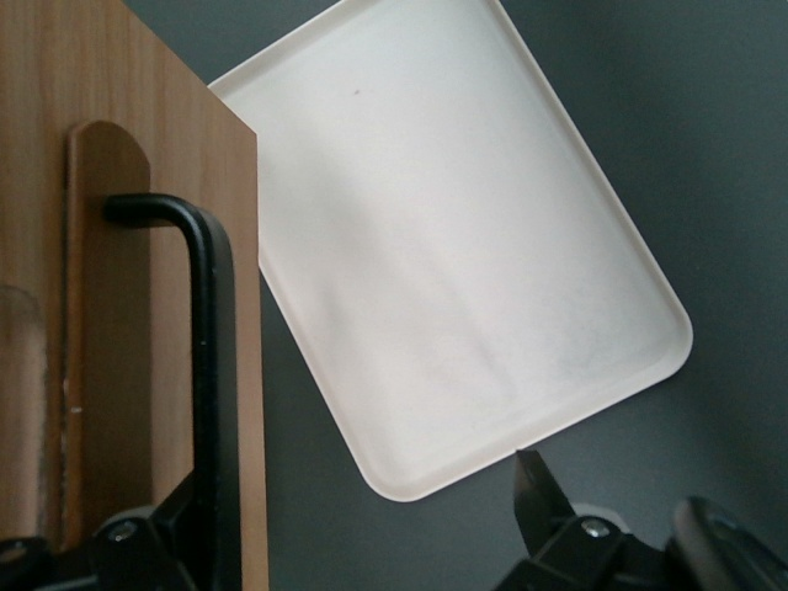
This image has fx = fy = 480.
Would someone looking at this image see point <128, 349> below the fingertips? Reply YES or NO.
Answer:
NO
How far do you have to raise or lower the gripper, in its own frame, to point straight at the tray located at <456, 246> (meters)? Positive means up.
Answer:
0.063
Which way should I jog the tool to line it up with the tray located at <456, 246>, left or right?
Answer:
right
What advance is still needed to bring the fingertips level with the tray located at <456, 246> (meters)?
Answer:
0.231
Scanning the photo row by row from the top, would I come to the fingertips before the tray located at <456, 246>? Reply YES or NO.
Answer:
NO
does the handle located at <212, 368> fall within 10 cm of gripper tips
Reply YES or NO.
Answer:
YES
